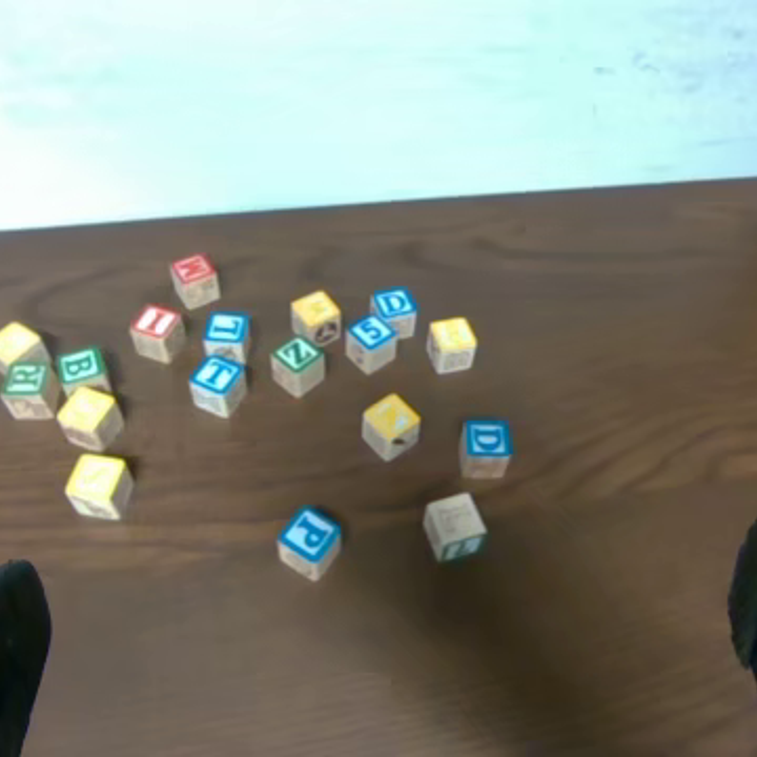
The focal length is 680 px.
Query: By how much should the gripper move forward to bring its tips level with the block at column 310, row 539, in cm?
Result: 27 cm
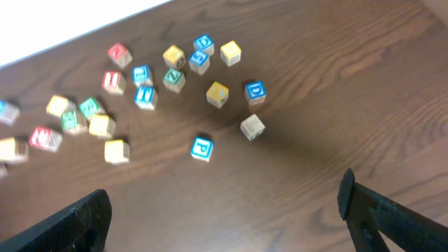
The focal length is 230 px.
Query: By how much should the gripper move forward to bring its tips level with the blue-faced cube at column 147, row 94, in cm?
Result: 32 cm
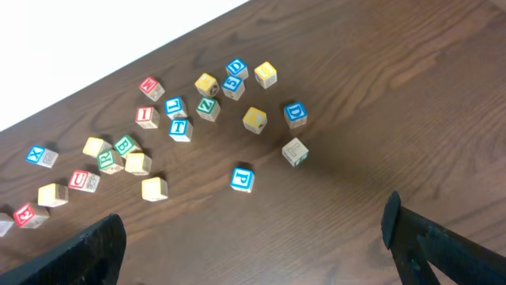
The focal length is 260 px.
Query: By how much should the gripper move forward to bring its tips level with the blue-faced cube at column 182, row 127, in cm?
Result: 34 cm
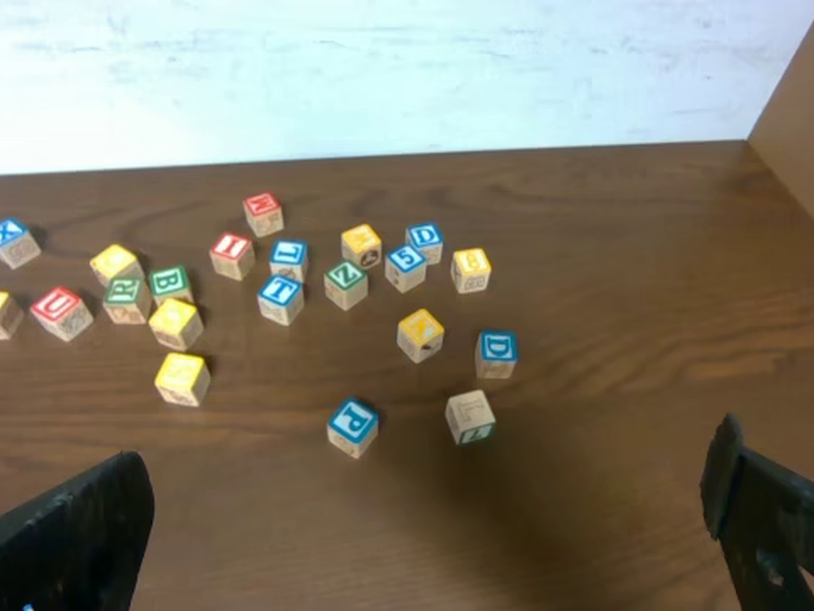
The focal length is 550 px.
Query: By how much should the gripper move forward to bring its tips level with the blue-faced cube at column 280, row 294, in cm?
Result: 38 cm
